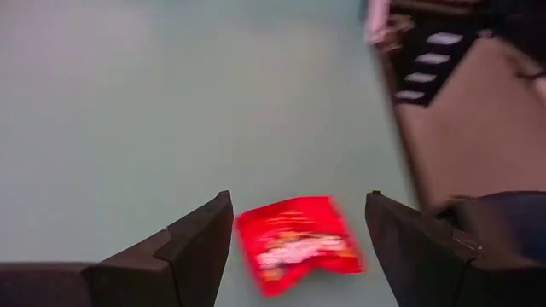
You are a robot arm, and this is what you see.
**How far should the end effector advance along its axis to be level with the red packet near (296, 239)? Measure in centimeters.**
6.5 centimeters along the approach axis.

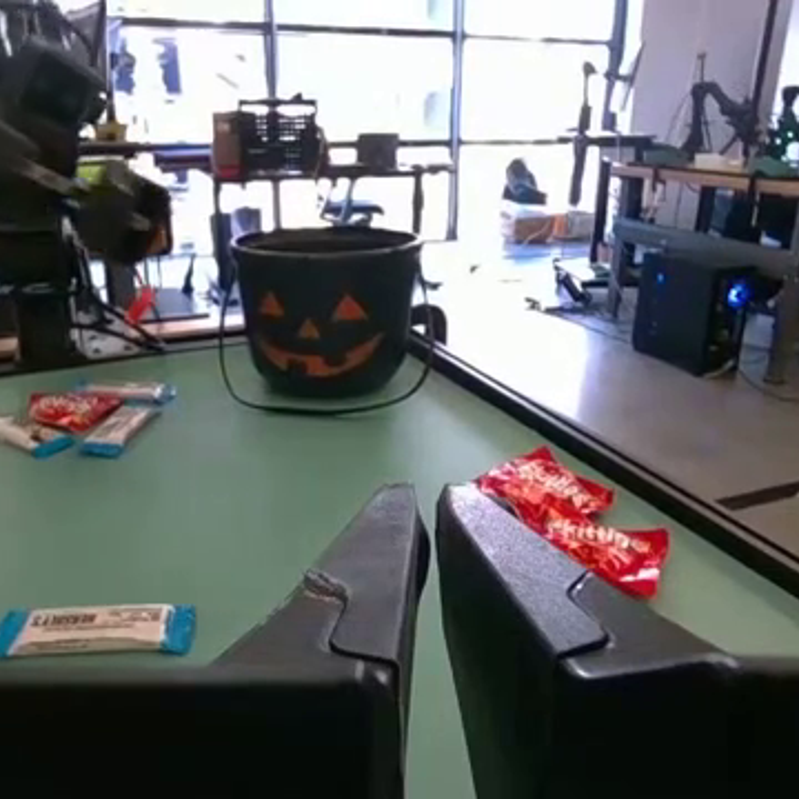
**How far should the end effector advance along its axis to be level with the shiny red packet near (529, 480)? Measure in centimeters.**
30.8 centimeters along the approach axis.

